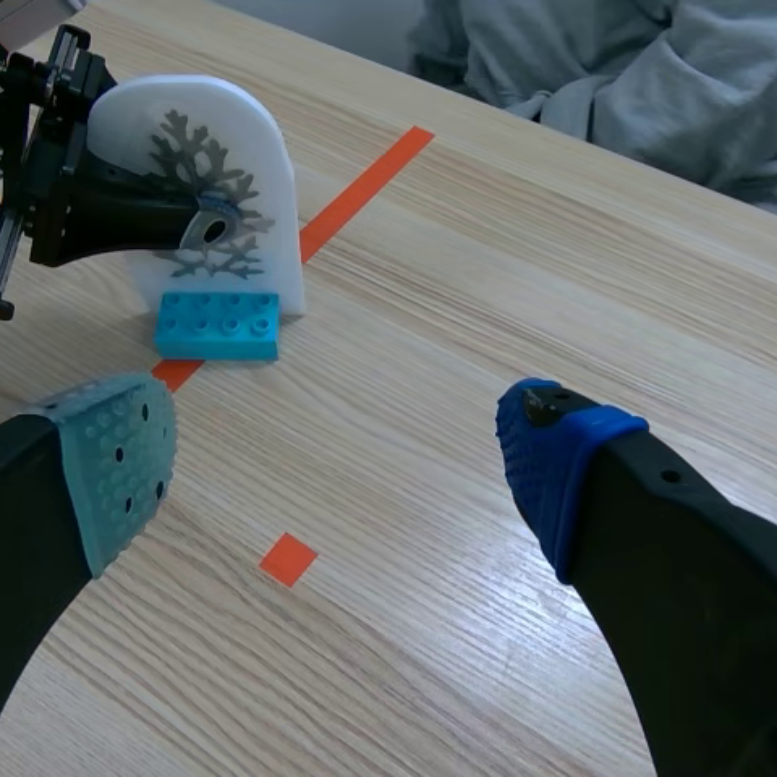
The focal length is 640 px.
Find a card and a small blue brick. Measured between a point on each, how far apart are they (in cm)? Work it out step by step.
Card: at (193, 106), depth ≈ 25.6 cm
Small blue brick: at (216, 329), depth ≈ 34.1 cm
Offset across the image ≈ 8.5 cm
Depth offset = 34.1 - 25.6 = 8.5 cm
Total distance = sqrt(offset across the image^2 + depth offset^2) = sqrt(8.5^2 + 8.5^2) = 12.0 cm
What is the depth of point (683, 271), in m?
0.421
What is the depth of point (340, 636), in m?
0.274
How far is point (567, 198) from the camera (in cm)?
45.7
